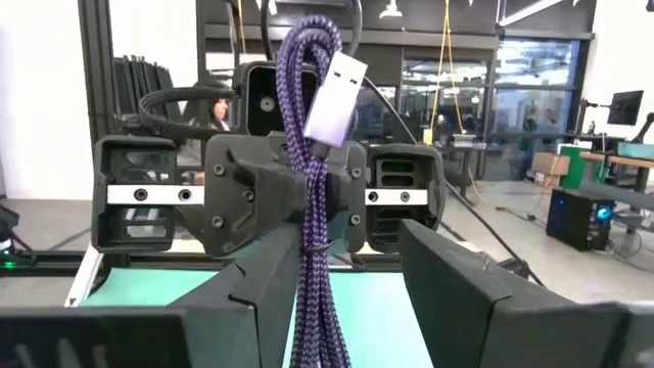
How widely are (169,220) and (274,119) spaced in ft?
0.26

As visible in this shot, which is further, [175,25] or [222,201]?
[175,25]

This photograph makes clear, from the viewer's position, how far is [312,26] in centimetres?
11.2

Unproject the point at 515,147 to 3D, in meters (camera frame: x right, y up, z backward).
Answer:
(2.910, 0.506, -5.022)

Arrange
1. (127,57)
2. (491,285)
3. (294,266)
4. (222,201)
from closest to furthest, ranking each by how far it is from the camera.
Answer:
(491,285)
(294,266)
(222,201)
(127,57)

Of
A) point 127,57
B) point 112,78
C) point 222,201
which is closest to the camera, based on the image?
point 222,201

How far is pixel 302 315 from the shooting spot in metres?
0.10

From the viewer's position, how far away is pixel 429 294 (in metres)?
0.08

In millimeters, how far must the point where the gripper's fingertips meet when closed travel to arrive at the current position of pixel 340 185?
18

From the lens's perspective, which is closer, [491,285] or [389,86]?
[491,285]

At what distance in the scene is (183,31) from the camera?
376.1 centimetres

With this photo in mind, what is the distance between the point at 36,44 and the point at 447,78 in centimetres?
483.3

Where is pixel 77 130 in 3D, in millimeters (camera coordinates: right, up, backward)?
(-2593, 527, -3421)

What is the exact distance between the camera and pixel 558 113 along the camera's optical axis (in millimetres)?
4965

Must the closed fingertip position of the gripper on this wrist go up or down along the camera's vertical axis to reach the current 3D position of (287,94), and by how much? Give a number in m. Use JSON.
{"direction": "up", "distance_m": 0.048}

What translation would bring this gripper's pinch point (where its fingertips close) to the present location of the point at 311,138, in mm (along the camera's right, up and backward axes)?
(-15, 32, 0)

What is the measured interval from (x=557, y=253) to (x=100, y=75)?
3.28 meters

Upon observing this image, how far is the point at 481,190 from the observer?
15.792ft

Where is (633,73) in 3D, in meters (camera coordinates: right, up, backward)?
(4.019, 1.403, -4.271)

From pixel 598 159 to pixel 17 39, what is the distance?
5.66 metres

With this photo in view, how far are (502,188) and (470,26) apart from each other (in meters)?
2.40

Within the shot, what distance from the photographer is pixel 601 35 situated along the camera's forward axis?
4681mm

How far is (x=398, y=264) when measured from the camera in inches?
25.87

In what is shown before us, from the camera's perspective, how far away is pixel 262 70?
0.18m

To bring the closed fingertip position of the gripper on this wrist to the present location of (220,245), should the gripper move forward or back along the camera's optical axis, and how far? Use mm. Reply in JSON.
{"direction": "forward", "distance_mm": 43}
